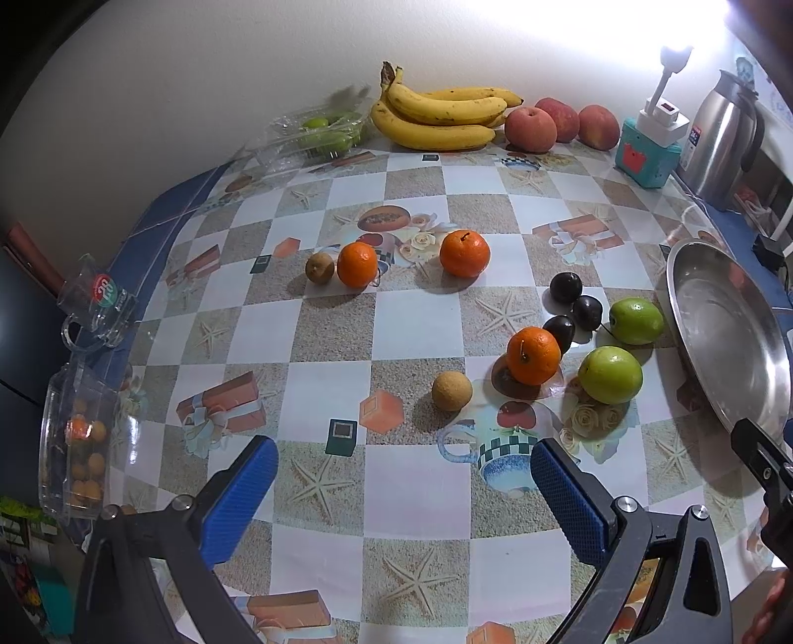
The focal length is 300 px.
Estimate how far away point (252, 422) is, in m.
0.208
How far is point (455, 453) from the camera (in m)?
0.182
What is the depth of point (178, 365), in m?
0.244
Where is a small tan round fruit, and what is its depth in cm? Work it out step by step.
Position in the image: (452, 390)
Opposite edges: (431, 391), (472, 391)
Size in the image = 472 - 431 = 41 px
Physical size ~ 2.5 cm
Distance = focal length * physical size / size in the image = 300 * 2.5 / 41 = 18.3 cm
